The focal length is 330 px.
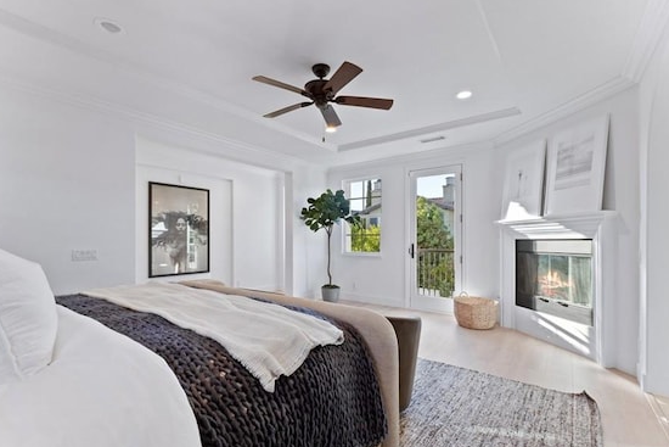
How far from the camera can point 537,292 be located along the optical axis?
367 cm

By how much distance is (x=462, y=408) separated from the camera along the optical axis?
210cm

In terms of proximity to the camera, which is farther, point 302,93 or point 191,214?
point 191,214

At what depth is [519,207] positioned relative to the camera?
3.77 m

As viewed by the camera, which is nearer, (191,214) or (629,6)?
(629,6)

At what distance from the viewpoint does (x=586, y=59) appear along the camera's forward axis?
97.8 inches

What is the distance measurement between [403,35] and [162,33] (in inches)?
62.6

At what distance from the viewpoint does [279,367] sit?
1.03m

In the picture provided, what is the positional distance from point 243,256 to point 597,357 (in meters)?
4.96

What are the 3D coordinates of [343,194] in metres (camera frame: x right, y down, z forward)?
(0.15, -0.47, 5.51)

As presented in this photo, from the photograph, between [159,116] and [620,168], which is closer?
[620,168]

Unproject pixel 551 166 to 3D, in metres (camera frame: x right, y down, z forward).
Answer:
(2.23, -0.58, 3.45)

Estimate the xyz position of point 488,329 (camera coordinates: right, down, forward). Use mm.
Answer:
(1823, 1260, 3902)

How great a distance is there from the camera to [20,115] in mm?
2765

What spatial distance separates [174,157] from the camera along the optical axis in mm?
4897

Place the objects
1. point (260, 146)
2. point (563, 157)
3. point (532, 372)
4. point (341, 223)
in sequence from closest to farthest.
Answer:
point (532, 372), point (563, 157), point (260, 146), point (341, 223)

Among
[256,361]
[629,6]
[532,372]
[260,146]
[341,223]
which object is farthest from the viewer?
[341,223]

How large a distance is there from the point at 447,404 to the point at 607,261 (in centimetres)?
197

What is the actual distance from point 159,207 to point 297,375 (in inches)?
180

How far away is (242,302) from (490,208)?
3.75 meters

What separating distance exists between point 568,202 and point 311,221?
336cm

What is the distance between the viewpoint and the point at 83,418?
62 cm

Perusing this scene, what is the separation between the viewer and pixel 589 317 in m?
3.04
